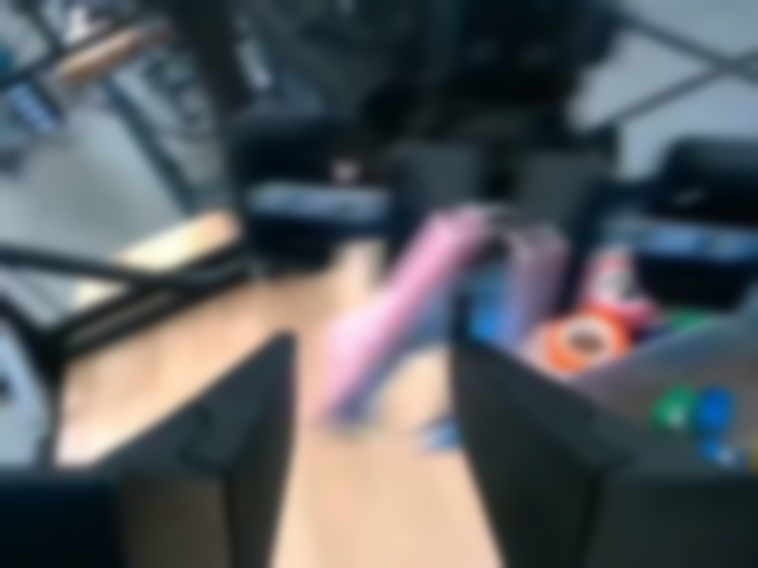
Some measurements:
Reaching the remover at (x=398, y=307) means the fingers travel 0 centimeters right, 1 centimeter up and 0 centimeters back.
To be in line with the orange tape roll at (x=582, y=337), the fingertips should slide 22 centimeters right.
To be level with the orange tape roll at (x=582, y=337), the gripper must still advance 34 centimeters.
